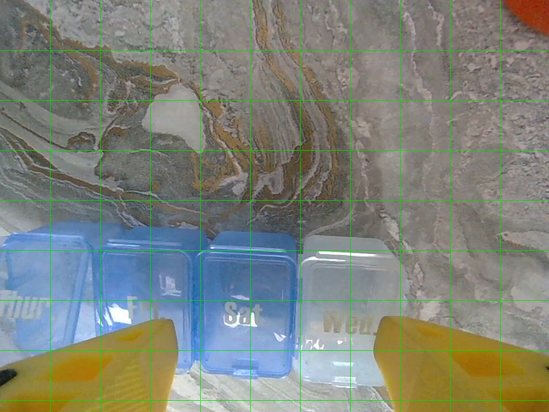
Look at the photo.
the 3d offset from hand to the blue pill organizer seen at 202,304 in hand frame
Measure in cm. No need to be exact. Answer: 2cm left / 1cm up / 0cm forward
